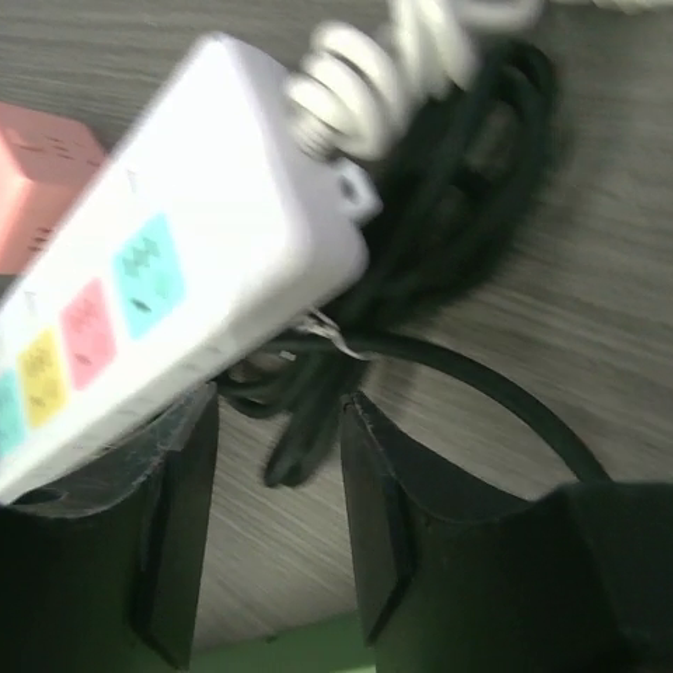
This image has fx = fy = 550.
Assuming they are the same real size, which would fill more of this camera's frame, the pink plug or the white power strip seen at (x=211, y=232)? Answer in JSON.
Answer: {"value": "the white power strip"}
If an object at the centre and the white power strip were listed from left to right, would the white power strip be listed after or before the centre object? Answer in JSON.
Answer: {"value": "before"}
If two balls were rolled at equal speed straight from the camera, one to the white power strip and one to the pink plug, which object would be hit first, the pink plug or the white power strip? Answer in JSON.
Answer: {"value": "the white power strip"}
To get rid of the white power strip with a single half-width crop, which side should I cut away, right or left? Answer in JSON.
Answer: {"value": "left"}
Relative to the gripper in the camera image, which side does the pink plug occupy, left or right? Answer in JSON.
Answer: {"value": "left"}
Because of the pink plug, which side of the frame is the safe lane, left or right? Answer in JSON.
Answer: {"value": "right"}
